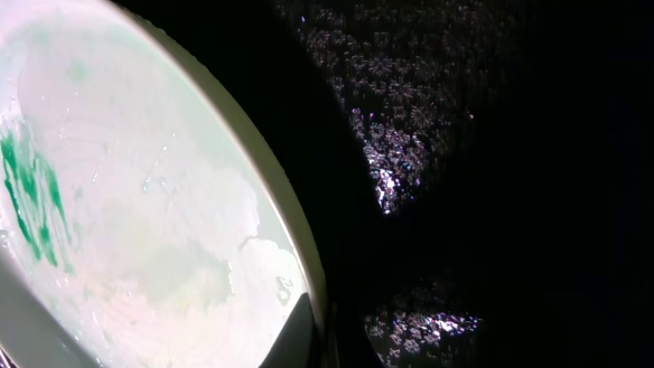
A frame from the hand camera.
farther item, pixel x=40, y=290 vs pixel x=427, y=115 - Pixel x=40, y=290
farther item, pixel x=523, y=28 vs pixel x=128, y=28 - Pixel x=128, y=28
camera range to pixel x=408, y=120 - 3.0 inches
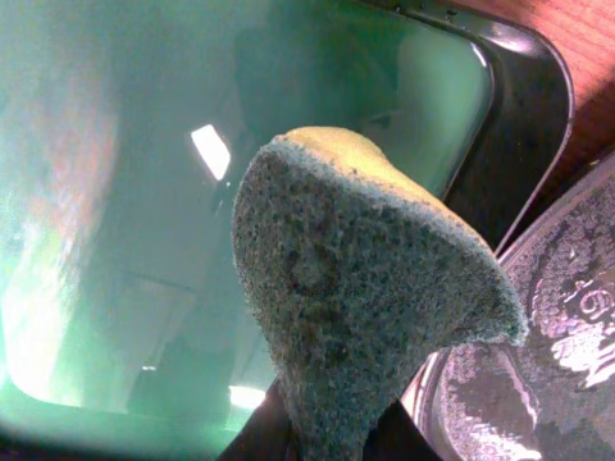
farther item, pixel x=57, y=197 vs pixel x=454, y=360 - Pixel x=454, y=360
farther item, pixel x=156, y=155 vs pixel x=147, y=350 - Pixel x=147, y=350
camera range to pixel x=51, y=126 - 5.5 inches
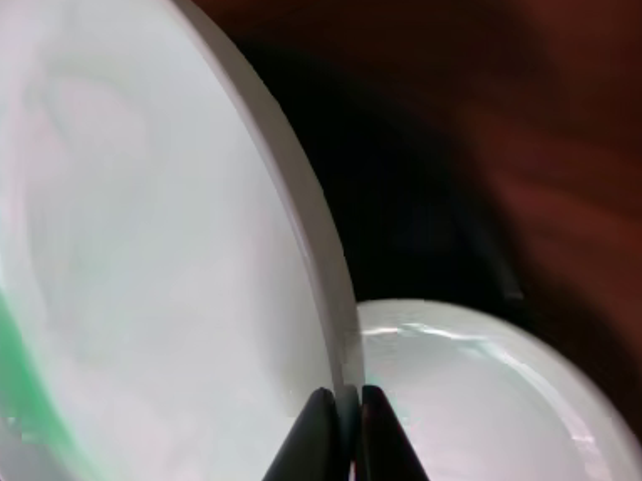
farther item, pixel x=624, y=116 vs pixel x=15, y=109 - Pixel x=624, y=116
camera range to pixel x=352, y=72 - 10.4 inches
